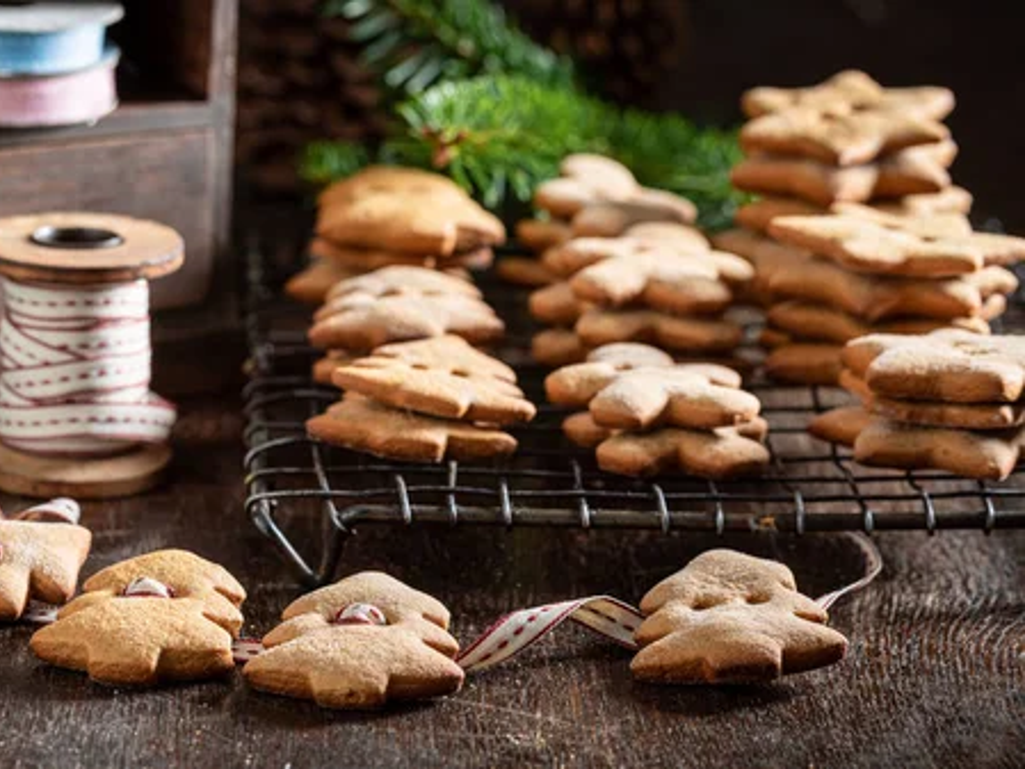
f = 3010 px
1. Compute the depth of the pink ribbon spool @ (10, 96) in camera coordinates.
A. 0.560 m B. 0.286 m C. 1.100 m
C
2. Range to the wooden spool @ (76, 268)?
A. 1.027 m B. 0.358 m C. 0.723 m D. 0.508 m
A
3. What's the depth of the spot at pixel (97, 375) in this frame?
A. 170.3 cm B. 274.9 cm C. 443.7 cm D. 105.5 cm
D
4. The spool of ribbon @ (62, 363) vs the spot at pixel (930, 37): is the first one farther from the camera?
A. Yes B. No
B
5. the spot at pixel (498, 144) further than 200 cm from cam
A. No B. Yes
A
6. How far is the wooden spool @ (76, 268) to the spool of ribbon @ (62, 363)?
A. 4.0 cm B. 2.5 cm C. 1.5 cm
A
